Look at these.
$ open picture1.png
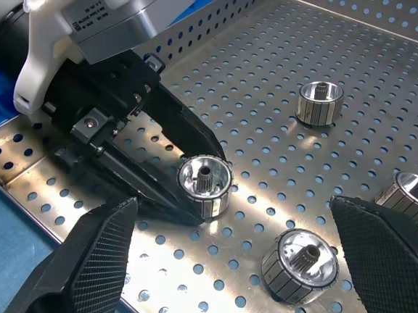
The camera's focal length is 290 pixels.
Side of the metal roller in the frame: right.
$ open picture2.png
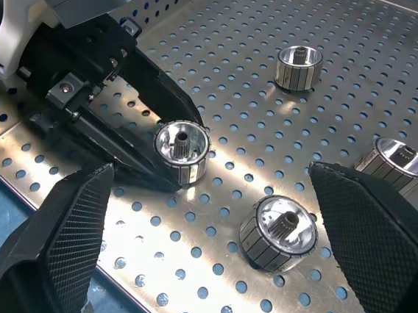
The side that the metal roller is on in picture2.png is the right.
